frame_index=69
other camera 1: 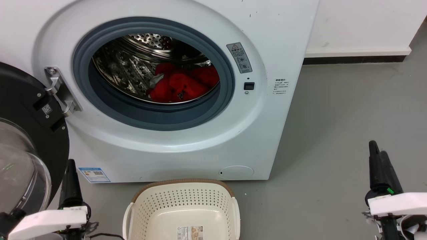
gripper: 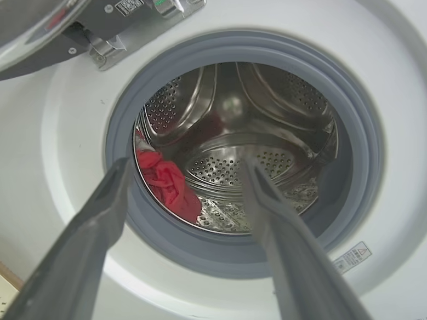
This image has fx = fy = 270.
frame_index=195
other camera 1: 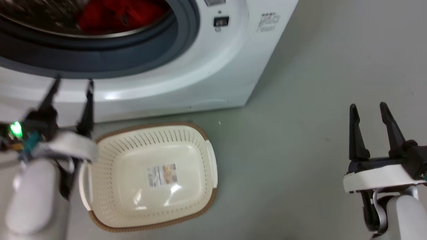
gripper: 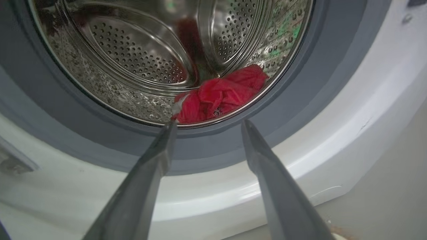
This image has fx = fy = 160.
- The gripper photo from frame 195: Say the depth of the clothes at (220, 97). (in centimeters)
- Around 34.1 centimeters
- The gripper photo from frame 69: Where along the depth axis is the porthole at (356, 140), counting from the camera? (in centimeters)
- Around 32.0 centimeters
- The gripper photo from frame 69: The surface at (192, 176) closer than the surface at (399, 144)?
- Nope
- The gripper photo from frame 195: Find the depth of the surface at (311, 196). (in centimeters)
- Around 34.6 centimeters
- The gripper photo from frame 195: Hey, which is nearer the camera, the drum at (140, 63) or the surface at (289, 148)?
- The surface at (289, 148)
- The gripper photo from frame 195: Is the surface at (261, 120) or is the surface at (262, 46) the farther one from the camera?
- The surface at (262, 46)
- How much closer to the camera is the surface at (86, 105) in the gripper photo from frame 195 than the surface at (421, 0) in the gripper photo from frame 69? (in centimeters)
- 5.7 centimeters
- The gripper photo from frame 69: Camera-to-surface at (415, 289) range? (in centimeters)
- Around 37.6 centimeters
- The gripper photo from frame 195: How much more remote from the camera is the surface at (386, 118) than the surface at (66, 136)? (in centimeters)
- Around 7.2 centimeters
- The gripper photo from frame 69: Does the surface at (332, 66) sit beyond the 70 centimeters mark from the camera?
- Nope
